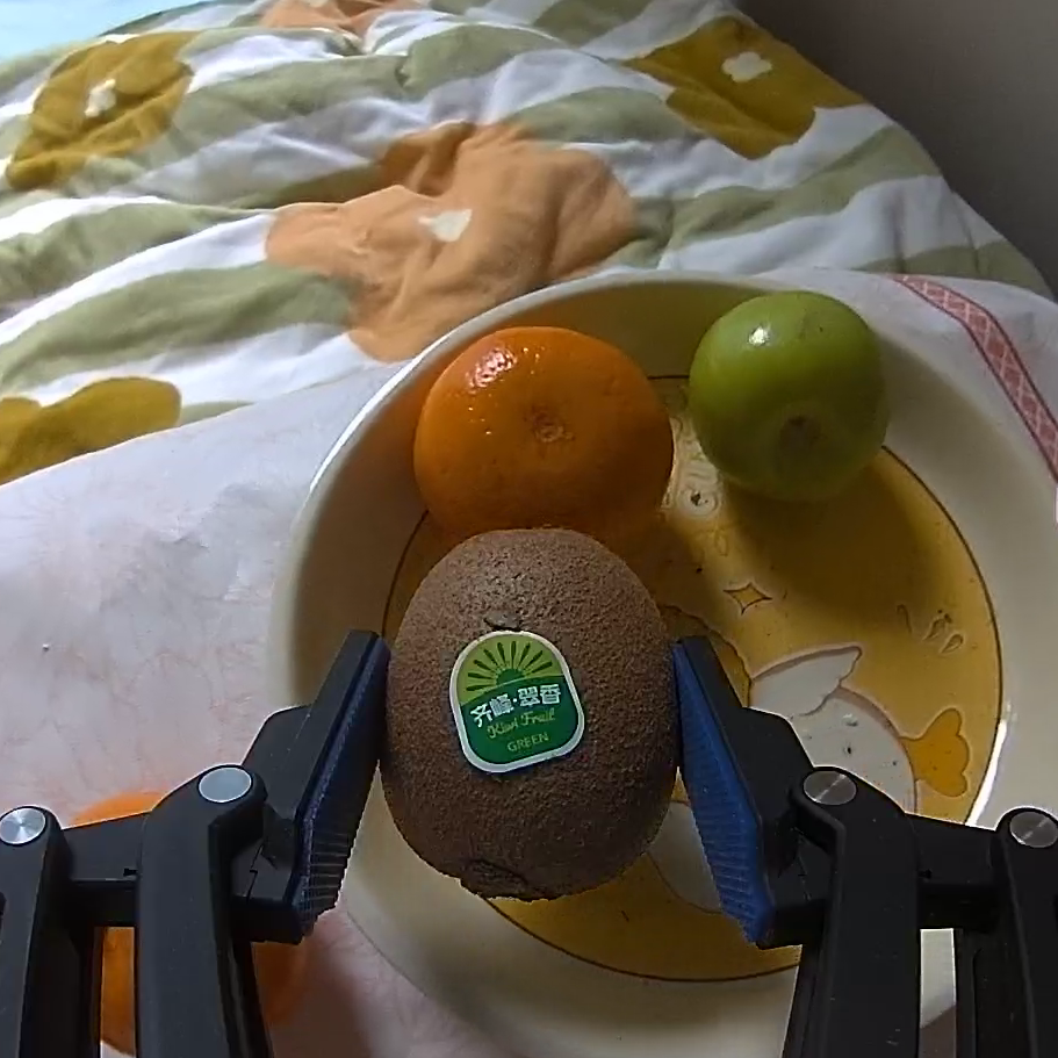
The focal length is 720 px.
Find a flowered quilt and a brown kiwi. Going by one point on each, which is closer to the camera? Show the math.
Flowered quilt: pixel (184, 143), depth ≈ 55.8 cm
Brown kiwi: pixel (529, 728), depth ≈ 9.1 cm
Comparison: 9.1 < 55.8
Closer: brown kiwi
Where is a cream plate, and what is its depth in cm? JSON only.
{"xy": [1002, 533], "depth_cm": 16.4}
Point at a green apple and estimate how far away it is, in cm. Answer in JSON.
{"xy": [787, 394], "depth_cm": 15.6}
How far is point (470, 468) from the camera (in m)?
0.147
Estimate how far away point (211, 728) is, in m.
0.159
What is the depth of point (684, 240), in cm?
50.9
